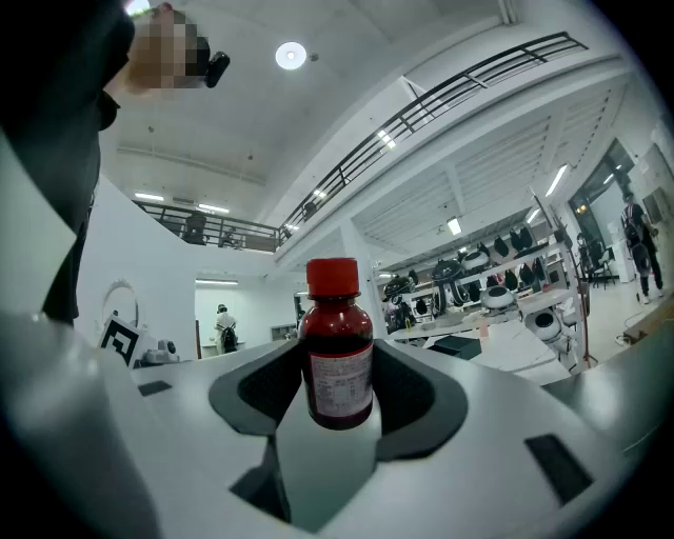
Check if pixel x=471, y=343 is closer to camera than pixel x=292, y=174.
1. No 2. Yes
2
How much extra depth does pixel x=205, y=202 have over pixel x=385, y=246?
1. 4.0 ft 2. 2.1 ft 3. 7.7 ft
1
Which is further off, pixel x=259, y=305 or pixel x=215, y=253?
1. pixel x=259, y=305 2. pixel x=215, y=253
1
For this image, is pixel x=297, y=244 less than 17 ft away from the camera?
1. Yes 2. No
1
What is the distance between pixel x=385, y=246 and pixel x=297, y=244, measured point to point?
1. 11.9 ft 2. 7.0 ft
2
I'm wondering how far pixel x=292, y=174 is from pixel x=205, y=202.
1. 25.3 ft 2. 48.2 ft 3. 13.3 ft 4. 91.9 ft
3
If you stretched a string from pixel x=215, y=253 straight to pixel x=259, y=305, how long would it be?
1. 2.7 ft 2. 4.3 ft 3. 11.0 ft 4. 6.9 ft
4
